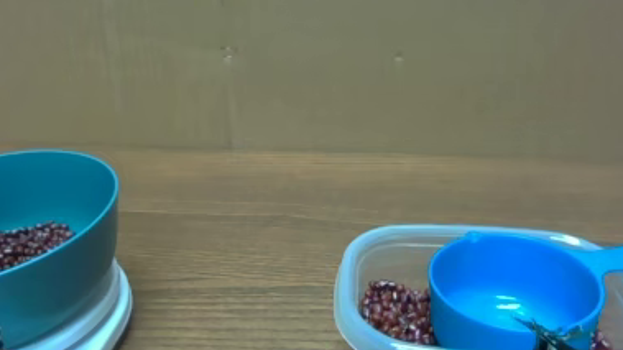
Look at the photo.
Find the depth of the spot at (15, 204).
390mm
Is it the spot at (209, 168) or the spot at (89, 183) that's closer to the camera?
The spot at (89, 183)
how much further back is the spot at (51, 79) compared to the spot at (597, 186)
84mm
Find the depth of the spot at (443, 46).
574mm
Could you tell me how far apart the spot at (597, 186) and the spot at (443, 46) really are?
208mm
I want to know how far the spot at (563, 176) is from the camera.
572mm
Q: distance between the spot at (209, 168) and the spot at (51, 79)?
238mm
